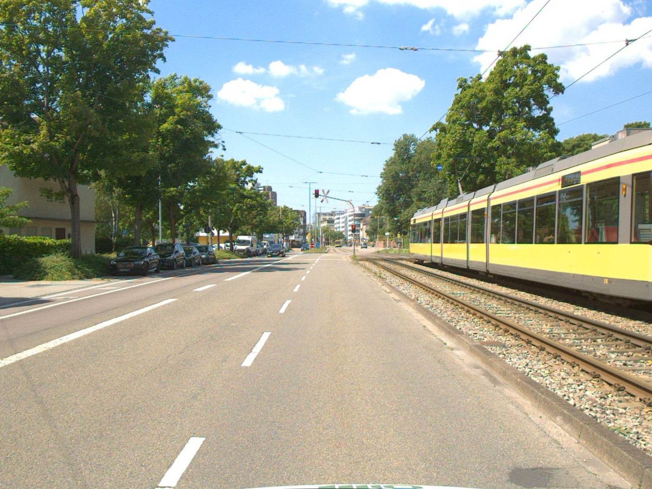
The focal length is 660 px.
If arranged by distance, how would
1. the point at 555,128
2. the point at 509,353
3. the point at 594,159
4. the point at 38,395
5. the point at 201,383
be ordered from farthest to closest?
1. the point at 555,128
2. the point at 594,159
3. the point at 509,353
4. the point at 201,383
5. the point at 38,395

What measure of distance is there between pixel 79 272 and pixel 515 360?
2670 cm

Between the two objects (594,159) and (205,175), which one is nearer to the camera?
(594,159)

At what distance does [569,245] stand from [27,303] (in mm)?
14937

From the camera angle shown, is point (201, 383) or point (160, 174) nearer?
point (201, 383)

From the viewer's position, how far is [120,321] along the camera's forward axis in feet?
41.0

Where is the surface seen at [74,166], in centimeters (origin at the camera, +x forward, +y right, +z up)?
(3396, -1292, 385)

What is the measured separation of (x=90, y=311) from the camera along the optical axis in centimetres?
1512

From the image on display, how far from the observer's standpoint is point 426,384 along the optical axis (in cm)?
713

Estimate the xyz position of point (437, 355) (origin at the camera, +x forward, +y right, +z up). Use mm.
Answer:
(8776, 1493, -1421)

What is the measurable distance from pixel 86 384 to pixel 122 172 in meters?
30.0

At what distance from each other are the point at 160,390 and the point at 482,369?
3.80m

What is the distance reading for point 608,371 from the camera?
24.3 feet

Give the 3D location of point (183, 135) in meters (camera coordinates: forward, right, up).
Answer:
(45.32, -9.81, 7.14)

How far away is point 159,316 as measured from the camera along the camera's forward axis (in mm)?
13391

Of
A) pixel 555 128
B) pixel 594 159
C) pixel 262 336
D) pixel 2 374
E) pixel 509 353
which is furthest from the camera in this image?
pixel 555 128

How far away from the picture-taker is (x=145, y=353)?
353 inches

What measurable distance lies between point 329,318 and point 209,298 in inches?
218

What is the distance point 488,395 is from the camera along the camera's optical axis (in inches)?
260

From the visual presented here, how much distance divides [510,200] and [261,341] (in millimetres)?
12951

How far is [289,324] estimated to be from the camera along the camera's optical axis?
1215 cm

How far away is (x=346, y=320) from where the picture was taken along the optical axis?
12.7 meters

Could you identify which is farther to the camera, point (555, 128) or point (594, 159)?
point (555, 128)
